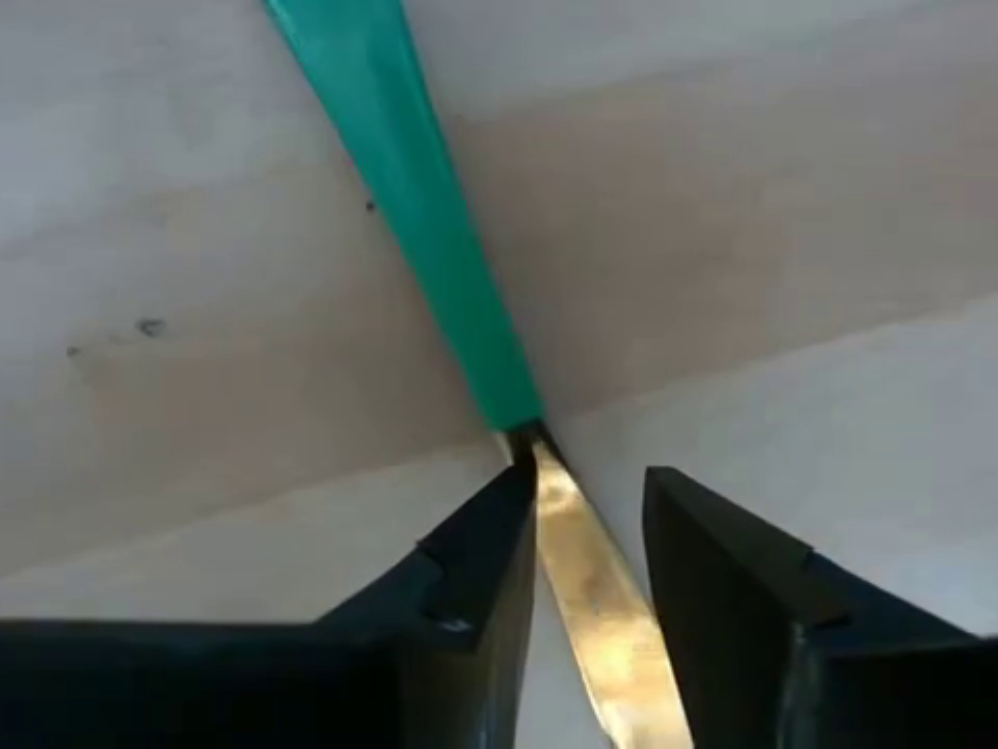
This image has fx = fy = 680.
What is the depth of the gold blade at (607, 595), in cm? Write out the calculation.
True size ≈ 1.5 cm
Endpoints: (559, 613), (637, 585)
Size in pixels = √((637 − 559)² + (613 − 585)²) = 83 px
Distance from the camera = focal length × true size / size in pixels = 680 × 1.5 / 83 = 12.3 cm
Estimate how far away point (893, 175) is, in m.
0.104
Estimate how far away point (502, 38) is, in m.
0.092
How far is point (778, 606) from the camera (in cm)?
6.1
